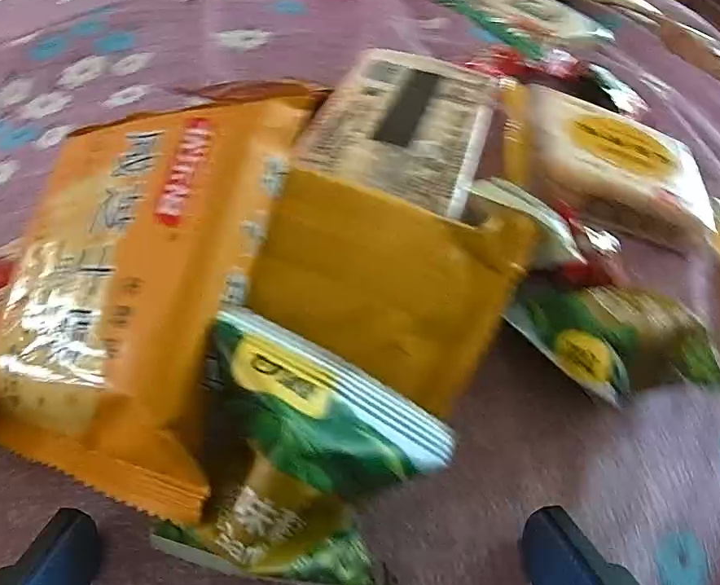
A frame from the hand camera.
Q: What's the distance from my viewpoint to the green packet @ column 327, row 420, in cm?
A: 8.6 centimetres
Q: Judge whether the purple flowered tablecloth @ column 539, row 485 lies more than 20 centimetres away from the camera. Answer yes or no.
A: no
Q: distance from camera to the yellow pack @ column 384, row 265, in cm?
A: 11.2 centimetres
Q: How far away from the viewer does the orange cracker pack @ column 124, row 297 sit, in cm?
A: 9.4 centimetres
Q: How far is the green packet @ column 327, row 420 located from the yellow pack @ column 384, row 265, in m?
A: 0.040 metres
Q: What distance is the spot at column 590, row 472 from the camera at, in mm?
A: 118 millimetres
